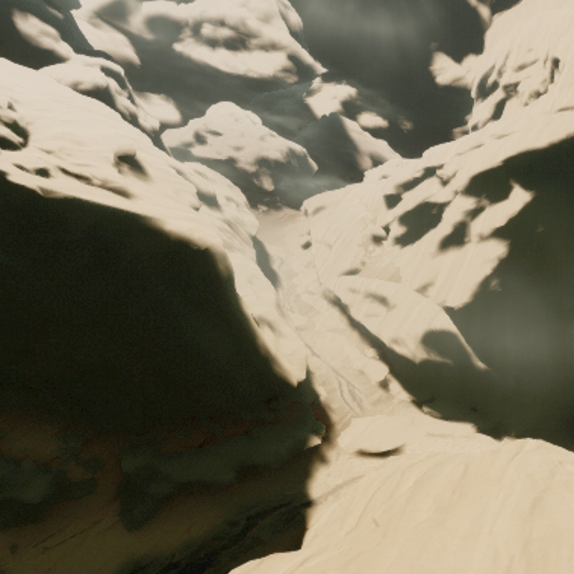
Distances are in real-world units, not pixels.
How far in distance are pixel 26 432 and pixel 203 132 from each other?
47011 millimetres

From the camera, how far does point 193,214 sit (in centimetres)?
2558

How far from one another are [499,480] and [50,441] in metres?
18.2

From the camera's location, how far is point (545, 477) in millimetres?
10787

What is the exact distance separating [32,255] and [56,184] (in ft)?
9.53

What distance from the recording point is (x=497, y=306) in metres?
30.2

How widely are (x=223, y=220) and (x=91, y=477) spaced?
74.8ft

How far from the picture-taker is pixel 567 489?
33.6ft

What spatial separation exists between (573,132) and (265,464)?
26.4 m

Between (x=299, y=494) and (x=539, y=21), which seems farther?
(x=539, y=21)

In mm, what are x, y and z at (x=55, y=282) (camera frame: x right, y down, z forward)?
(-8544, -35, 20085)

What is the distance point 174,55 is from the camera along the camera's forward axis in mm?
84368

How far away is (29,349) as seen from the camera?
1982cm

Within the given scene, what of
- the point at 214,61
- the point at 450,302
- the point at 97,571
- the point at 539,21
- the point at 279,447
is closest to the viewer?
the point at 97,571

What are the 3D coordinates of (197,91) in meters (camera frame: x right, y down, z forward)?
(-13.08, -30.11, 82.85)

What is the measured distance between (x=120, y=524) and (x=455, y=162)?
30.7m

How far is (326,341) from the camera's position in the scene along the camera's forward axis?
35.7 m

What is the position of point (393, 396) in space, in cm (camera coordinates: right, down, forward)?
(716, 731, 3110)

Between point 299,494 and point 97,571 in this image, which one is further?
point 299,494

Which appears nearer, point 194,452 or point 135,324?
point 135,324

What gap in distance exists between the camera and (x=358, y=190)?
5019 centimetres

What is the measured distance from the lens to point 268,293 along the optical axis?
102 feet

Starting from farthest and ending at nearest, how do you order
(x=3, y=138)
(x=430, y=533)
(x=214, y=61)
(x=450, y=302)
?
(x=214, y=61) > (x=450, y=302) > (x=3, y=138) > (x=430, y=533)
